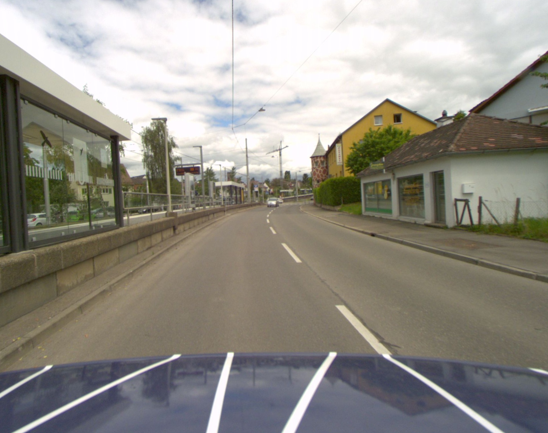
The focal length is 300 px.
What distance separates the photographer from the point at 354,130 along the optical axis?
119ft

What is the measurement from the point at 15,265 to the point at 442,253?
8.77 metres

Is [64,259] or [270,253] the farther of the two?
[270,253]

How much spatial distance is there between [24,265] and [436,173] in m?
13.3

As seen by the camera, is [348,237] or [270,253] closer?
[270,253]

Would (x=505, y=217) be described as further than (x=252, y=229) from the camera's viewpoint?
No

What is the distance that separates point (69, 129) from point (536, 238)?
11.2 meters

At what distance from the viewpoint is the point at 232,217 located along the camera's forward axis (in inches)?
986

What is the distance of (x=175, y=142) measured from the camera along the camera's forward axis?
4387 centimetres

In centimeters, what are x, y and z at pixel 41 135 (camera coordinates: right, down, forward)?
(-494, -170, 569)

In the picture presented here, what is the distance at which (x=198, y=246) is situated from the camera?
35.0 ft

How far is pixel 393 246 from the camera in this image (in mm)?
10321

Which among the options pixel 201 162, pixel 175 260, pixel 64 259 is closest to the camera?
pixel 64 259

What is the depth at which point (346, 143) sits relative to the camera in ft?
119

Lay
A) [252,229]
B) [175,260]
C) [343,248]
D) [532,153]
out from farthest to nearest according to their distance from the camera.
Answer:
[252,229], [532,153], [343,248], [175,260]

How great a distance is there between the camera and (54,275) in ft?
13.3

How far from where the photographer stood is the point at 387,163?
18186 millimetres

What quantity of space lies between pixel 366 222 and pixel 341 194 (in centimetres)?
1142

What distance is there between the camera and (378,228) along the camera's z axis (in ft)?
47.0

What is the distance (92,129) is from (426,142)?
14.8 meters

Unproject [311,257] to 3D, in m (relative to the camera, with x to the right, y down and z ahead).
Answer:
(0.94, 1.10, 8.54)

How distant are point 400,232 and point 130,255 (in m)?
9.83

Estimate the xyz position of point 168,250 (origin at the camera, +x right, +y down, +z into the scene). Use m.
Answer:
(-3.43, 1.06, 9.30)
